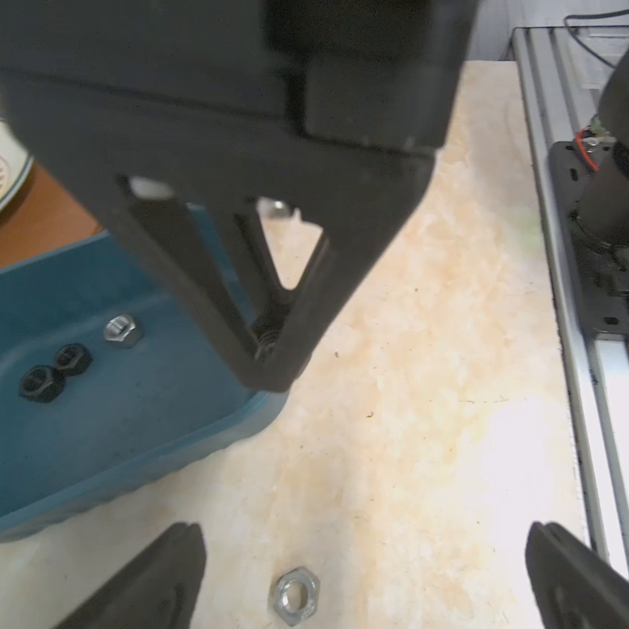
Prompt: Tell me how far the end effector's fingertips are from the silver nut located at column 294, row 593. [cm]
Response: 14.0 centimeters

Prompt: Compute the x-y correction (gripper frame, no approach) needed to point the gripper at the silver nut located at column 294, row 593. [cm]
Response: left 3.3 centimeters; down 12.5 centimeters

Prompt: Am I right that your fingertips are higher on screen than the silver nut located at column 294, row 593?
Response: yes

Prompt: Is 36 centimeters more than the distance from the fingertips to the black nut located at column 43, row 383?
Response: yes

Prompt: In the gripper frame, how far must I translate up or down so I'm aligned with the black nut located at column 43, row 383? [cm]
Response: down 6.1 centimeters

